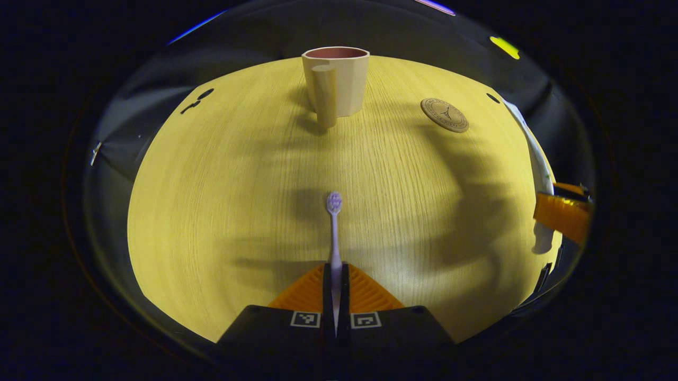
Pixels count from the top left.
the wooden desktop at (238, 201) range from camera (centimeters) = 16.0
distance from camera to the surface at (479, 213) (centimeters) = 15.4
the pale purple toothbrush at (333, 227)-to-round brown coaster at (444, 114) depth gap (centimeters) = 5.5
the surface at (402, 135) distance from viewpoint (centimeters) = 19.0
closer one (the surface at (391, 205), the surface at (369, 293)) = surface at (369, 293)
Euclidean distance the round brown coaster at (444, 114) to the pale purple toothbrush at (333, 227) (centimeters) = 25.8
